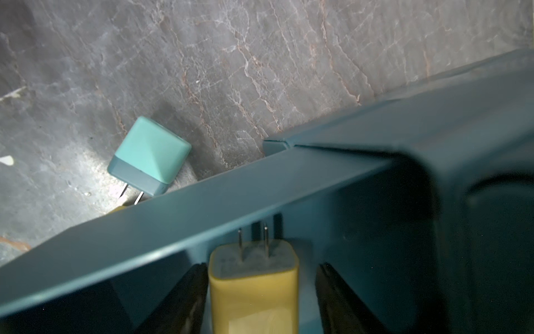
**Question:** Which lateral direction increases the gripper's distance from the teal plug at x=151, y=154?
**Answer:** right

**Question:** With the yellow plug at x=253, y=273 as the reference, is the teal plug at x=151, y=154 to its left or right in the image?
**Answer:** left

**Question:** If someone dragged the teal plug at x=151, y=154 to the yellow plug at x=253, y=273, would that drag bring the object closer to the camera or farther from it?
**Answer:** closer

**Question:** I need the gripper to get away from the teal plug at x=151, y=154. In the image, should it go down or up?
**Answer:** down

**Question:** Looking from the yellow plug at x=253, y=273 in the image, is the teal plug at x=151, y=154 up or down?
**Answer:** up

